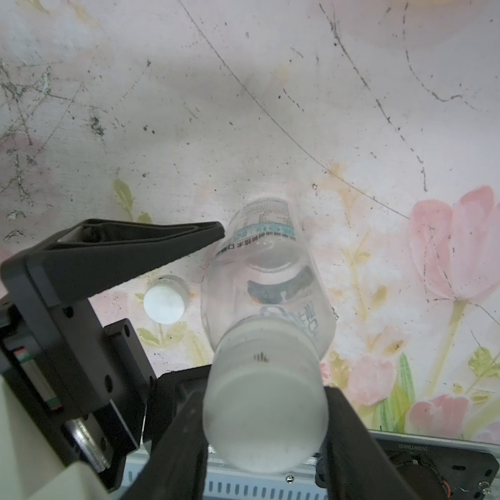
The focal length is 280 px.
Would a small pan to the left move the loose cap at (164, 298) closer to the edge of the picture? No
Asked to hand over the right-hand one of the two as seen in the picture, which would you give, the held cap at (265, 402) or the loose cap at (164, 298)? The held cap
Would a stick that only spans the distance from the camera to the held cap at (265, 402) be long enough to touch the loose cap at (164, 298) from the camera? No
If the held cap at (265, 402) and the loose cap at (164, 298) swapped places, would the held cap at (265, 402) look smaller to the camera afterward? Yes
